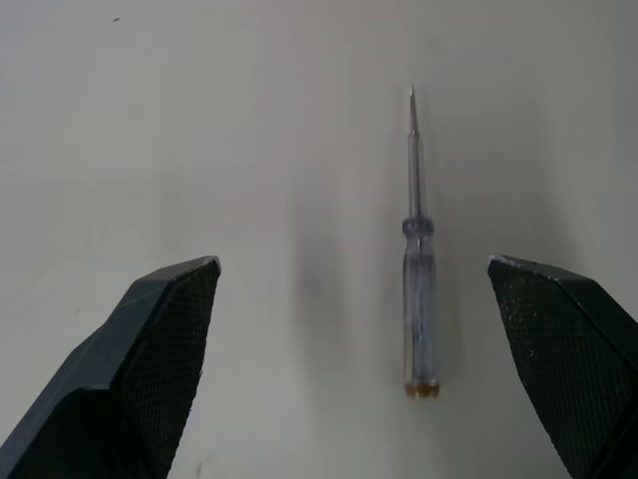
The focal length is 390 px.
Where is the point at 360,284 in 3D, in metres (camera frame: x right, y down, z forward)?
(0.017, 0.020, 0.161)

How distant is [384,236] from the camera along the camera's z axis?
16.5cm

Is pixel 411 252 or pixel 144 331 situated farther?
pixel 411 252

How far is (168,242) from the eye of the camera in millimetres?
162

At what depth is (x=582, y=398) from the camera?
2.60 inches

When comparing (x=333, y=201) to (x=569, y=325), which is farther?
(x=333, y=201)

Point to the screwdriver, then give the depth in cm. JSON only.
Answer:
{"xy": [419, 289], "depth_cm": 15.4}

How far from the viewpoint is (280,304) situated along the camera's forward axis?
0.16 meters

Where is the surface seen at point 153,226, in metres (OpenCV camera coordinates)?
(-0.069, -0.005, 0.164)

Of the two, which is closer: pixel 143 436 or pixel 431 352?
pixel 143 436

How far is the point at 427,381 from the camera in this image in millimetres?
149

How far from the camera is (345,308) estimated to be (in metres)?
0.16

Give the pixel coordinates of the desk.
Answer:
(150, 120)

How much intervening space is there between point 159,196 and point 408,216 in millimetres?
107

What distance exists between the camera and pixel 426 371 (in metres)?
0.14

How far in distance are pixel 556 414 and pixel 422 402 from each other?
0.08 metres

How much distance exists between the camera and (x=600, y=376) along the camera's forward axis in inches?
2.45
